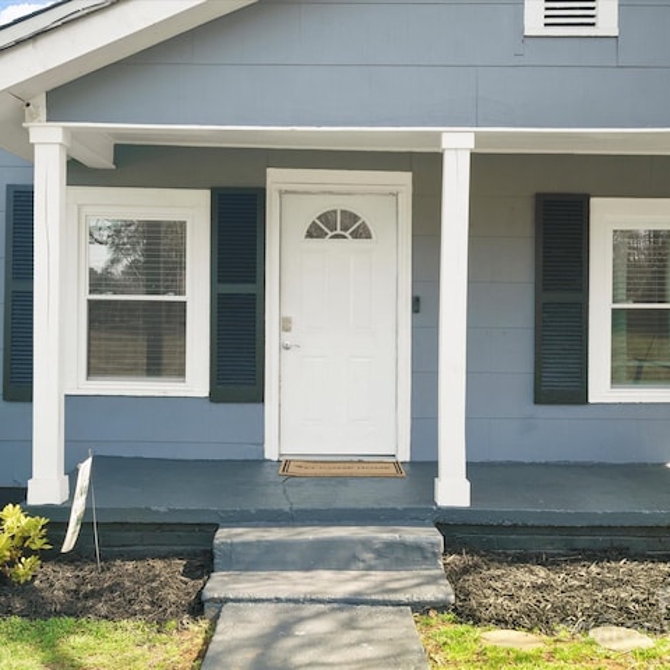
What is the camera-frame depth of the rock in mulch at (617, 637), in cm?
365.0
